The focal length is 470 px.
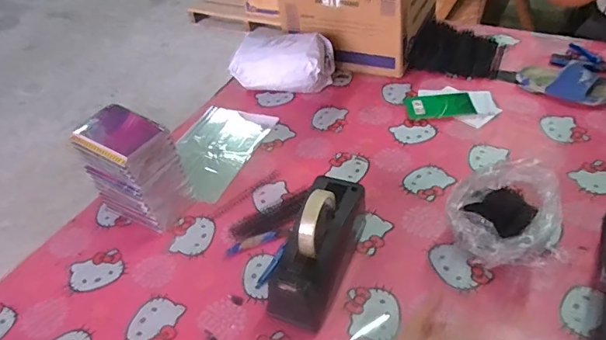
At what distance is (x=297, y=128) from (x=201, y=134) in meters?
0.202

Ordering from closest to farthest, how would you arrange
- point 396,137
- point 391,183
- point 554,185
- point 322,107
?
point 554,185, point 391,183, point 396,137, point 322,107

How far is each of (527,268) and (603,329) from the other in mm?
114

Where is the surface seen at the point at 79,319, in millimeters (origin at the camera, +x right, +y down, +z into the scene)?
(-322, 215, 681)

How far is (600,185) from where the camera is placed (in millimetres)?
767

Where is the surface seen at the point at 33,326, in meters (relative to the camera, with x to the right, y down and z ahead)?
(-0.386, 0.225, 0.680)

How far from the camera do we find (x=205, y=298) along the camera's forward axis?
686 millimetres

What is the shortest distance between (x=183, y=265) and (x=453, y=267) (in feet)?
1.333

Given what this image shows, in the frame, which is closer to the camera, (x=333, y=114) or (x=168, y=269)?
(x=168, y=269)

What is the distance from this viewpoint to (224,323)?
25.79 inches

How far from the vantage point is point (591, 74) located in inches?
36.53

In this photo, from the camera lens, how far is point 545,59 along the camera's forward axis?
3.523ft

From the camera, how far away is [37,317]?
27.19 inches

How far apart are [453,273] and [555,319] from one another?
0.450 ft

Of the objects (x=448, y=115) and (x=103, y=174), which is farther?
(x=448, y=115)

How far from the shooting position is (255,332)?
0.642 metres

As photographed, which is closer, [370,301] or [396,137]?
[370,301]

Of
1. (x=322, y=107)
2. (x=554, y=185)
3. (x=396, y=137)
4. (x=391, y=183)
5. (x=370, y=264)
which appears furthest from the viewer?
(x=322, y=107)

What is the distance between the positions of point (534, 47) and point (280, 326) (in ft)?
2.950

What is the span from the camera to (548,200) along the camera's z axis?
0.621 m

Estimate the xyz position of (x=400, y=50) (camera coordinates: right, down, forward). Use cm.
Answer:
(21.3, -26.0, 103.3)

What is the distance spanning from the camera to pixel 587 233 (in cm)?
70.8

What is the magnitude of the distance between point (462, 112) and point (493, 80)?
136mm
